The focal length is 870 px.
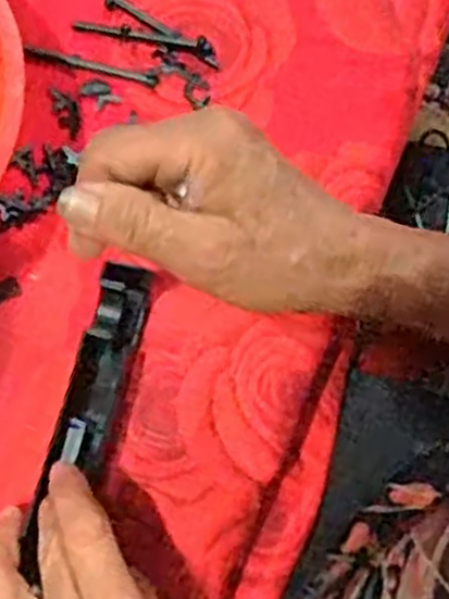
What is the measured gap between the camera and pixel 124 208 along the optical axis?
0.975ft

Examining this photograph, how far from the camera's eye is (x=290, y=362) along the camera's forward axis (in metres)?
0.435

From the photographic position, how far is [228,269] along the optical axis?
0.967ft

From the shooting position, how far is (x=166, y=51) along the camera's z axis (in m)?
0.484

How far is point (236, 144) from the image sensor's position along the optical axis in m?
0.296

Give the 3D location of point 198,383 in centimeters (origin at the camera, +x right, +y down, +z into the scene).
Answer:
(-1.3, 4.0, 42.8)

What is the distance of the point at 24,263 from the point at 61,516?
0.147m

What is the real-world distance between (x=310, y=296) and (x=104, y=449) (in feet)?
0.498

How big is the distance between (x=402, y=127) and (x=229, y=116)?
8.63 inches

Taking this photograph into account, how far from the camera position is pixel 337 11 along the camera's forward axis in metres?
0.506

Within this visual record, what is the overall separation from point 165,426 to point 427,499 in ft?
0.414

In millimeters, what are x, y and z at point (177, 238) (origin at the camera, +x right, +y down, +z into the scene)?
(-16, -21, 294)

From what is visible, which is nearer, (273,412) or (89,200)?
(89,200)

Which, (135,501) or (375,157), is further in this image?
(375,157)

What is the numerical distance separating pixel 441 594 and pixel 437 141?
54.8 cm

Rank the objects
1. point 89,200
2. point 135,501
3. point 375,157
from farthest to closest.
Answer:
1. point 375,157
2. point 135,501
3. point 89,200

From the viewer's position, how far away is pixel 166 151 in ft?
0.967

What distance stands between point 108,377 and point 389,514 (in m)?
0.146

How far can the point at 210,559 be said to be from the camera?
399mm

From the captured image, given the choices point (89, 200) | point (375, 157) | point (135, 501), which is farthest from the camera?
point (375, 157)

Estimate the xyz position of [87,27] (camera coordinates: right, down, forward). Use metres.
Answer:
(-0.079, -0.156, 0.485)

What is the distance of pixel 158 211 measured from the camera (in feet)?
0.974
